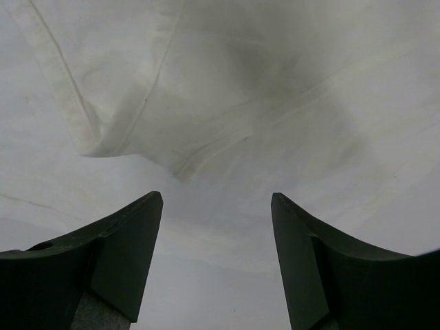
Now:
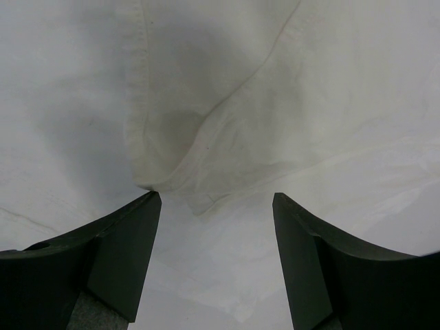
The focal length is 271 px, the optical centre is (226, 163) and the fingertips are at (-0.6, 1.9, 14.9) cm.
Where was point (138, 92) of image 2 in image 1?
[50, 54]
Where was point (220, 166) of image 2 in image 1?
[168, 117]
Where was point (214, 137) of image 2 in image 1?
[150, 85]
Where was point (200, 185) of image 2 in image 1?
[152, 142]
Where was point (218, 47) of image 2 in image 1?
out of view
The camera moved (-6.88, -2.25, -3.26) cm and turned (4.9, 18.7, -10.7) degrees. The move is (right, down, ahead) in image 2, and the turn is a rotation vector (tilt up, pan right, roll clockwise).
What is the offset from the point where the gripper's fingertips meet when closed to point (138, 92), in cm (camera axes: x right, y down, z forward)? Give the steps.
In image 1: (50, 54)
Lens distortion: small
With the camera's turn undone = (50, 54) rotated by (-4.9, -18.7, 10.7) degrees = (-71, 2)
Disparity in x = -71 - 138 = -209 px
Pixels from centre = -71 - 226 = -297 px
Depth = (focal length · move right - pixels from centre · move ahead) / disparity = (271 · (-6.88) - (-297) · (-3.26)) / (-209) = (-1864.48 - 968.22) / (-209) = -2832.7 / (-209) = 13.6 cm
Right of the camera = (x - centre x) · depth / focal length = (138 - 226) · 13.6 / 271 = -4.4 cm
Down from the camera = (y - centre y) · depth / focal length = (92 - 163) · 13.6 / 271 = -3.6 cm
Offset = (right, down, depth) - fingertips = (-4.4, -3.6, 13.6) - (-0.6, 1.9, 14.9) = (-3.8, -5.5, -1.3) cm
Would the fingertips close on that exact spot? no
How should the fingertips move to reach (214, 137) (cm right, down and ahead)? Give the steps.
In image 1: (150, 85)
Lens distortion: small
With the camera's turn undone = (150, 85) rotated by (-4.9, -18.7, 10.7) degrees = (62, 77)
Disparity in x = 62 - 214 = -152 px
Pixels from centre = 62 - 226 = -164 px
Depth = (focal length · move right - pixels from centre · move ahead) / disparity = (271 · (-6.88) - (-164) · (-3.26)) / (-152) = (-1864.48 - 534.64) / (-152) = -2399.12 / (-152) = 15.8 cm
Right of the camera = (x - centre x) · depth / focal length = (214 - 226) · 15.8 / 271 = -0.7 cm
Down from the camera = (y - centre y) · depth / focal length = (137 - 163) · 15.8 / 271 = -1.5 cm
Offset = (right, down, depth) - fingertips = (-0.7, -1.5, 15.8) - (-0.6, 1.9, 14.9) = (-0.1, -3.4, 0.9) cm
Would the fingertips close on that exact spot? no
